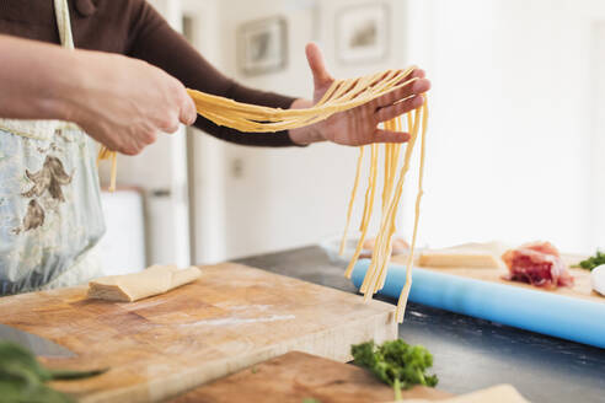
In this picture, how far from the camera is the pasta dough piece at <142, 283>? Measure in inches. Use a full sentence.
Along the camera's viewing axis, the pasta dough piece at <142, 283> is 37.2 in out.
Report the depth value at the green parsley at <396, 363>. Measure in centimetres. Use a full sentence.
Measured from the camera, the green parsley at <396, 363> is 72.0 cm away.
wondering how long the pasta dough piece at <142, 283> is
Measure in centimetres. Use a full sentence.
The estimated length of the pasta dough piece at <142, 283> is 15.1 cm.
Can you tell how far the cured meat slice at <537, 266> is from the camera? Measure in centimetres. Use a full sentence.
The camera is separated from the cured meat slice at <537, 266> by 101.7 cm.
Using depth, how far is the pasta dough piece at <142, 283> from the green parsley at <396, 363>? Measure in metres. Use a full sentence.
The 3D distance between the pasta dough piece at <142, 283> and the green parsley at <396, 363> comes to 0.386 m.
